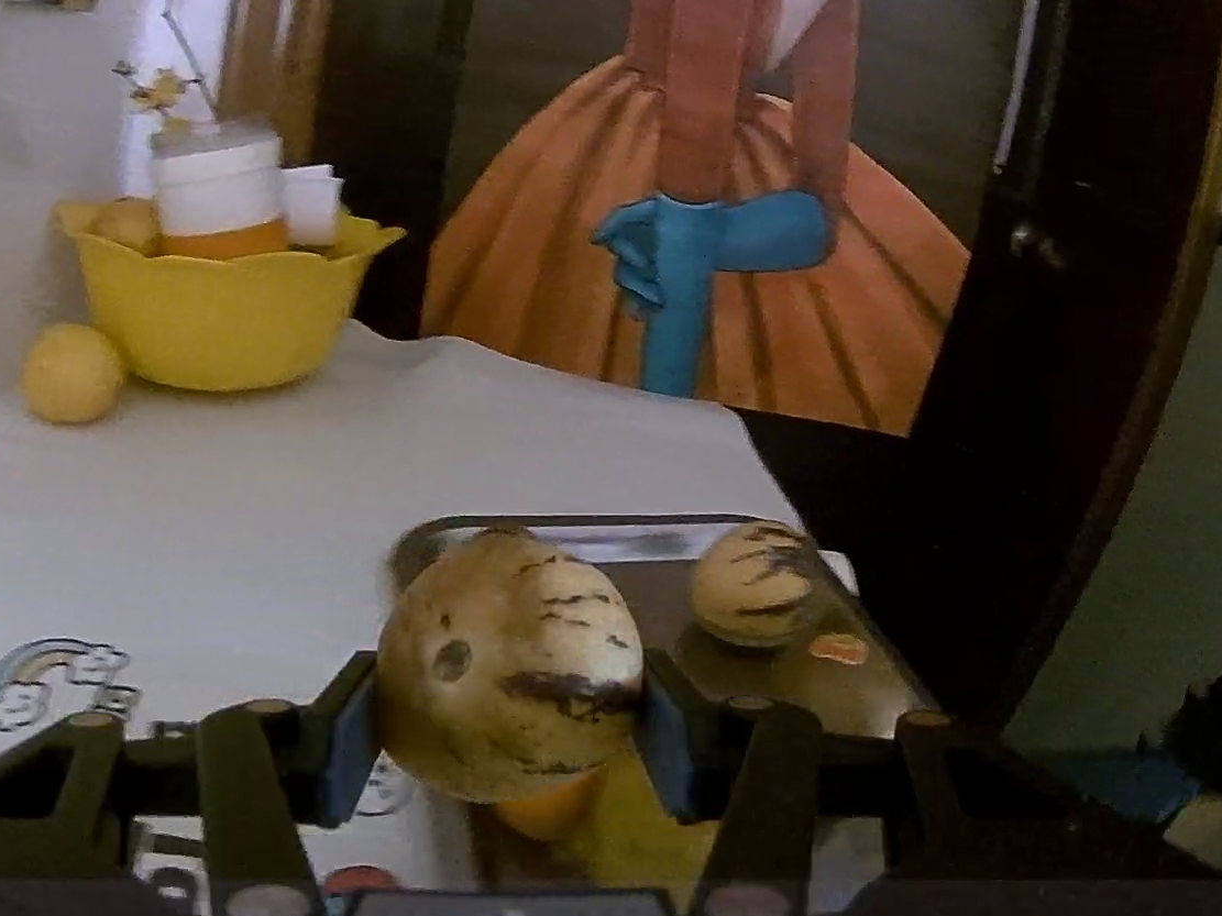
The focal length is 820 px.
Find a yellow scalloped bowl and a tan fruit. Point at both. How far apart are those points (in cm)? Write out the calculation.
Yellow scalloped bowl: pixel (253, 322), depth ≈ 43.5 cm
Tan fruit: pixel (509, 654), depth ≈ 13.1 cm
Gap in the image plane ≈ 18.2 cm
Depth gap = 43.5 - 13.1 = 30.4 cm
Straight-line distance = sqrt(gap in the image plane^2 + depth gap^2) = sqrt(18.2^2 + 30.4^2) = 35.4 cm
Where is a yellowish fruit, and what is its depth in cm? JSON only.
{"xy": [75, 372], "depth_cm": 39.5}
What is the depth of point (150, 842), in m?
0.203
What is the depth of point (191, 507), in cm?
36.8
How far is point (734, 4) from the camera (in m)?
0.697
